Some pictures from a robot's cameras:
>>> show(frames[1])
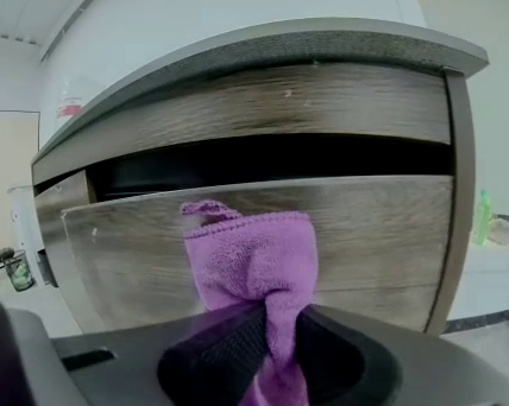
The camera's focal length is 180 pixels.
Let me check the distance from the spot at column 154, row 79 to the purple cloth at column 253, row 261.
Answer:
roughly 164 mm
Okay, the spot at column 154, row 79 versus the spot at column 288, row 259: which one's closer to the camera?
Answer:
the spot at column 288, row 259
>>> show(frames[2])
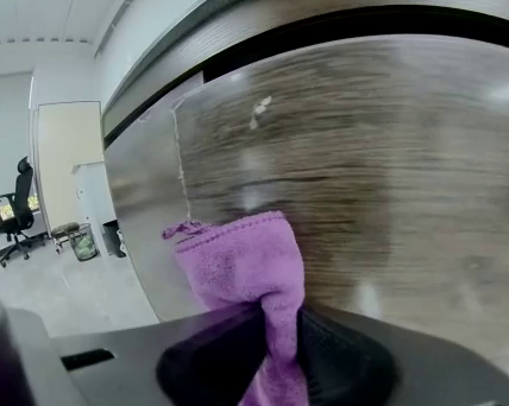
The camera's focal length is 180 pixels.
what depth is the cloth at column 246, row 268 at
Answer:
roughly 100 mm
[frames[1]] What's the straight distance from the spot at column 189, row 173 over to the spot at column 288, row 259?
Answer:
roughly 98 mm
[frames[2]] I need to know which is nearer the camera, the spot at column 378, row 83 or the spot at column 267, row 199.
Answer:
the spot at column 378, row 83
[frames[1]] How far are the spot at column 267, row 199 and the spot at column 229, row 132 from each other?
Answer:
roughly 54 mm
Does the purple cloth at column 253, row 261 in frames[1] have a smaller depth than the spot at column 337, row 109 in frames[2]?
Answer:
no
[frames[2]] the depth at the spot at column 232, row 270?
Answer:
roughly 103 mm
